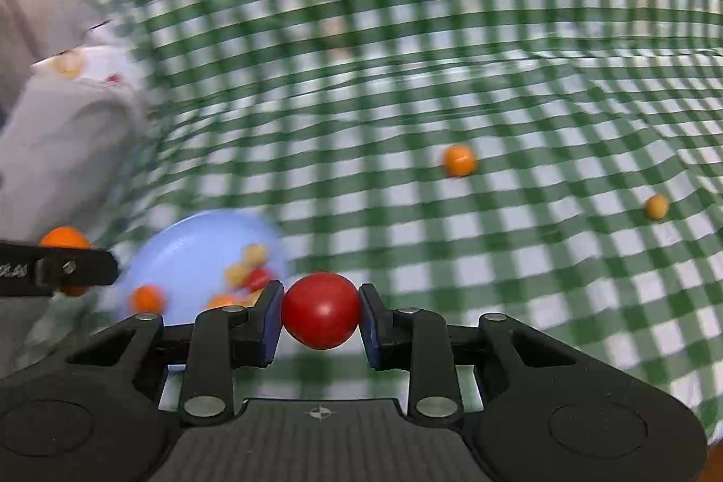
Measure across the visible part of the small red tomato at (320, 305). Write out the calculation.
Real span ≈ 2.7 cm
Opposite edges: (320, 272), (320, 350)
Span in the image = 350 − 272 = 78 px
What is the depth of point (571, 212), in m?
0.358
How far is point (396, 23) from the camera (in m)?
0.610
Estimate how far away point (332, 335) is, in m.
0.125
